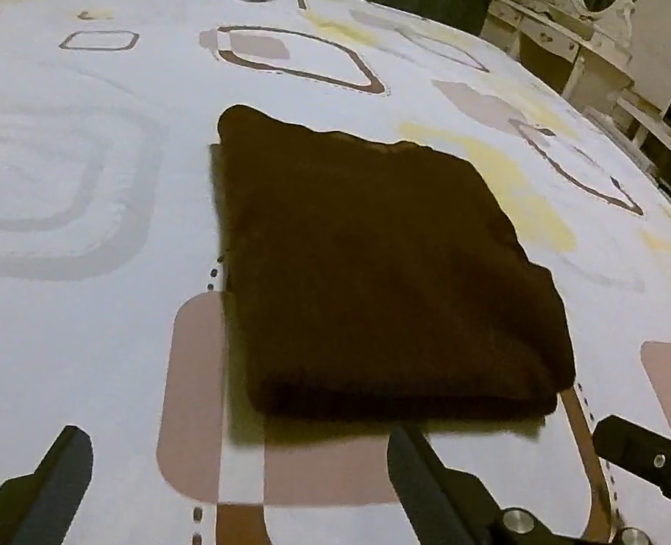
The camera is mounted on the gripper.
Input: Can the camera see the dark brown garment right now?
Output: Yes.
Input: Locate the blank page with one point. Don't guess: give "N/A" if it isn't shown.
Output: N/A
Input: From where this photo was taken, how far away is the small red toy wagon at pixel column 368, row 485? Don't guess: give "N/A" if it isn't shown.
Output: N/A
